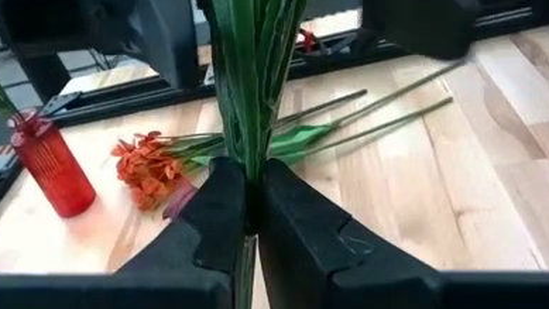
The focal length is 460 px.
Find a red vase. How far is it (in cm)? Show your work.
Pixel: (37, 138)
Endpoints: (21, 113), (79, 213)
Apparent size = sqrt((79 - 21)^2 + (213 - 113)^2) = 116 px
Real size: about 13.6 cm
Depth = focal length * real size / apparent size = 460 * 13.6 / 116 = 53.9 cm
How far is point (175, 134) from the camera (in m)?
0.619
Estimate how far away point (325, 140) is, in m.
0.506
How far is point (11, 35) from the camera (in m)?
0.160
